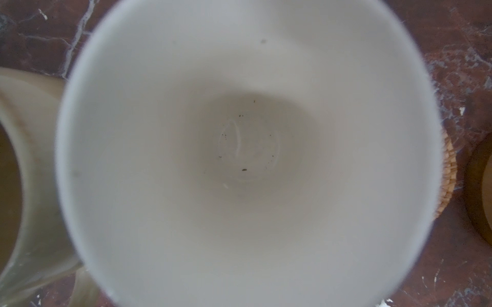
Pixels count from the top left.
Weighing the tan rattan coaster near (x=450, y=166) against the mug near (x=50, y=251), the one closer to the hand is the mug.
